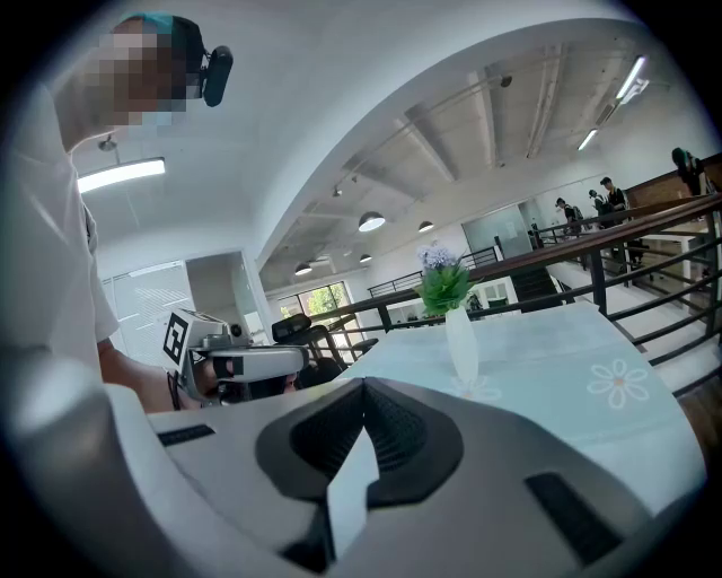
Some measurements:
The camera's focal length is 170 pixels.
Next: the spot at (x=442, y=331) or the spot at (x=490, y=229), which is closer to the camera? Reply in plain English.
Answer: The spot at (x=442, y=331), by the look of it.
Next: the spot at (x=425, y=358) or the spot at (x=416, y=196), which is closer to the camera? Reply in plain English.
Answer: The spot at (x=425, y=358), by the look of it.
Next: the spot at (x=355, y=208) or the spot at (x=212, y=250), which is closer to the camera? Reply in plain English.
Answer: The spot at (x=212, y=250), by the look of it.
Let me know the depth of the spot at (x=472, y=181). Give it in meters. Reply in plain English.
Answer: I'd say 4.17 m.
How far is the spot at (x=472, y=181) located from the spot at (x=425, y=358)? Give it in meters. Reply in plain English.
Answer: About 5.94 m apart.
